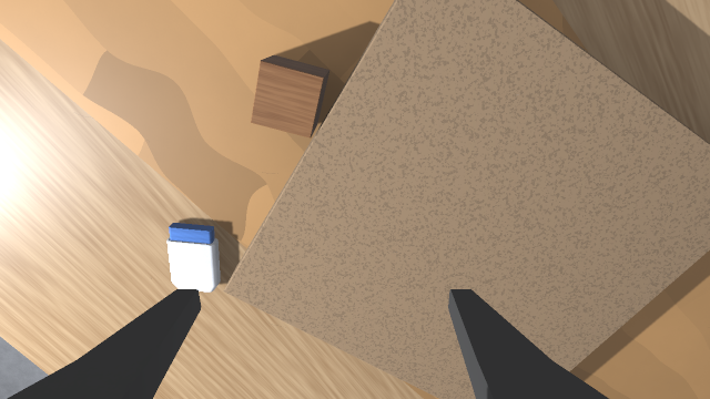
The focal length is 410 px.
Q: What is the Euclidean distance from the gripper fingertips to the surface at (247, 316)? I need it in m. Tell me briefly.
A: Looks like 0.220 m.
Q: Is the gripper to the left of the cube located at (288, 95) in the image?
A: nope
Q: After going 0.2 m forward, am I still short of the cube located at (288, 95)?
A: nope
Q: Can you tell which is nearer the fingertips, the box located at (478, 196) or the plug located at (193, 256)? Answer in a sentence.
A: It's the box that's closer.
